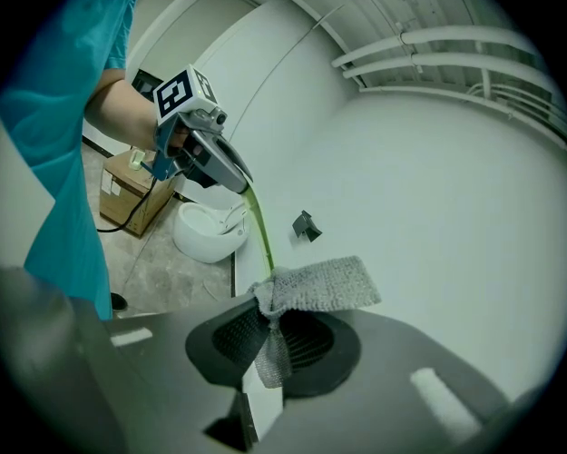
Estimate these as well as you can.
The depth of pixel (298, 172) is 1.3 metres.
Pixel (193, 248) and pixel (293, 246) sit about 0.9 metres from each other.
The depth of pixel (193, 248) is 1.1 metres.
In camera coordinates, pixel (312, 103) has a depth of 1.2 metres.
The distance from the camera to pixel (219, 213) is 1.3 metres.
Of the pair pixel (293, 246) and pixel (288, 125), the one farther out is pixel (288, 125).
